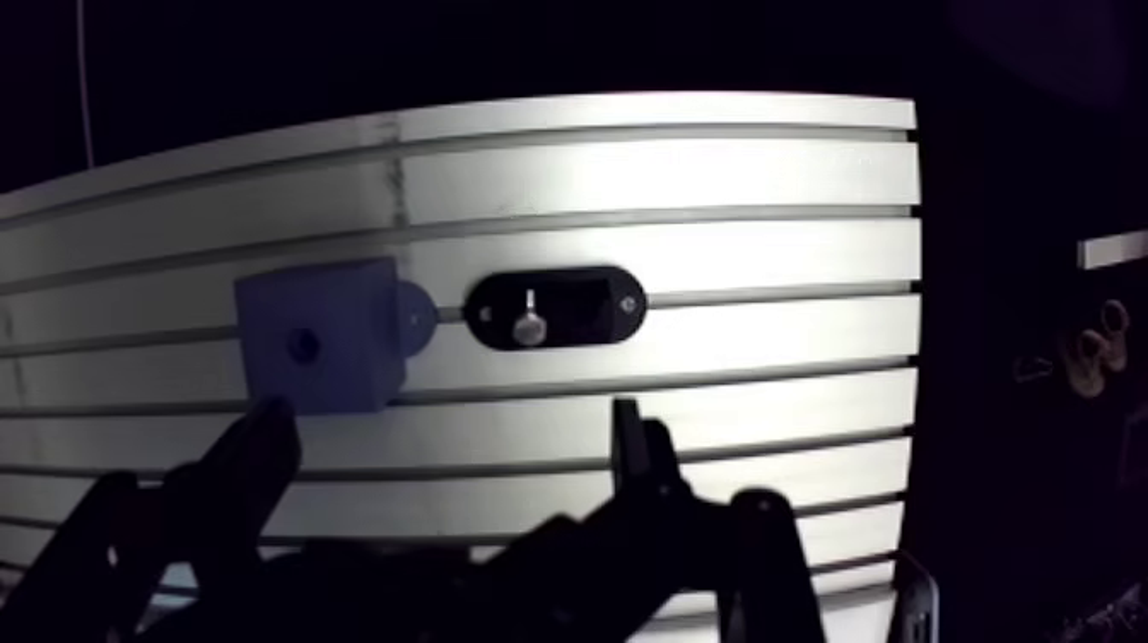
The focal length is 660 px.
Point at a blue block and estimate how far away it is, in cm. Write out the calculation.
Pixel: (337, 320)
Edge pixels: (332, 265), (347, 412)
Size in the image = sqrt((347 - 332)^2 + (412 - 265)^2) = 148 px
Physical size: about 7.5 cm
Distance = focal length * physical size / size in the image = 660 * 7.5 / 148 = 33.4 cm
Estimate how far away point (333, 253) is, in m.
0.38
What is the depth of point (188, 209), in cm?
36.6
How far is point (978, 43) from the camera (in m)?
0.78
